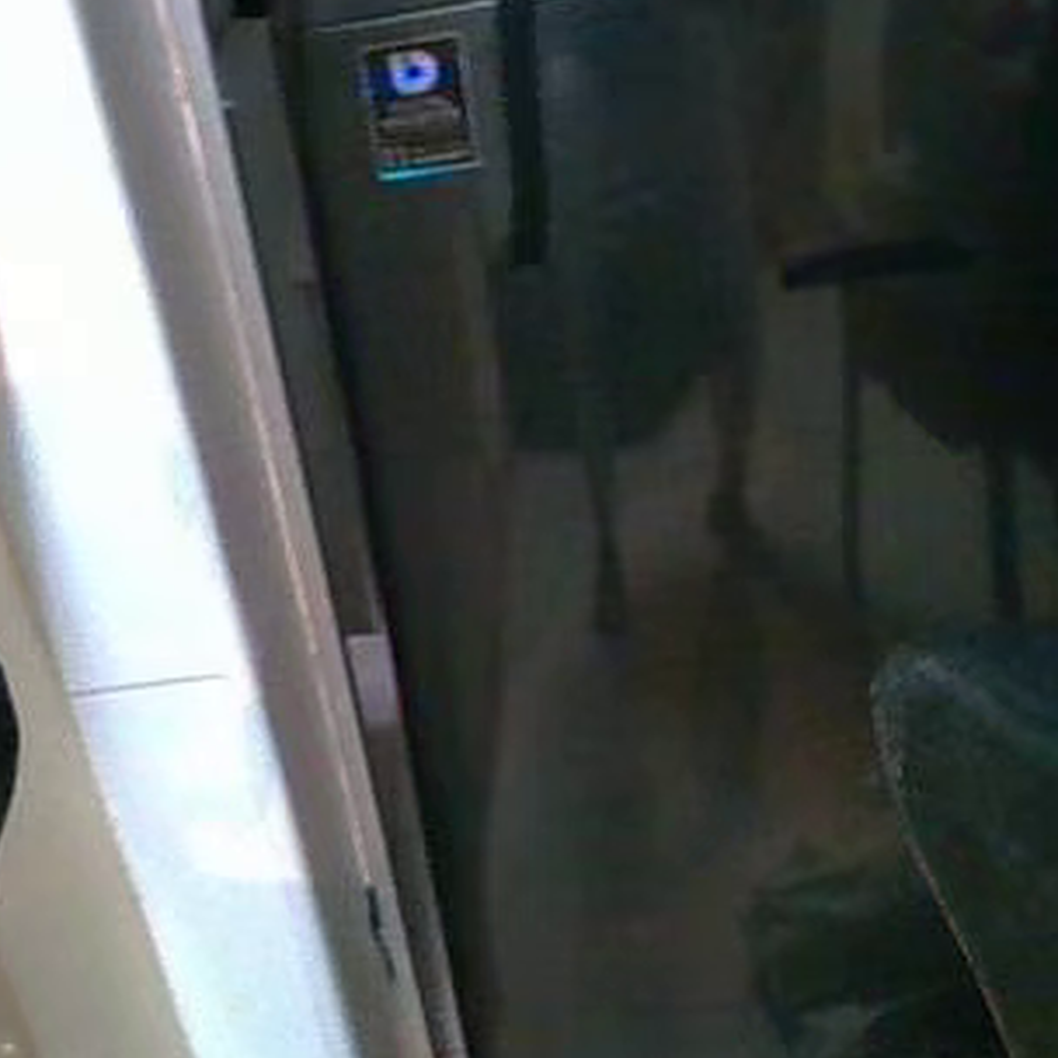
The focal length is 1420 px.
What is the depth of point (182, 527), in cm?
56.4
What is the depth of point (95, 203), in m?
0.505
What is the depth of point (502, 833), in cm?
87.2
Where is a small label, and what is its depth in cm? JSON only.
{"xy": [415, 81], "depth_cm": 64.2}
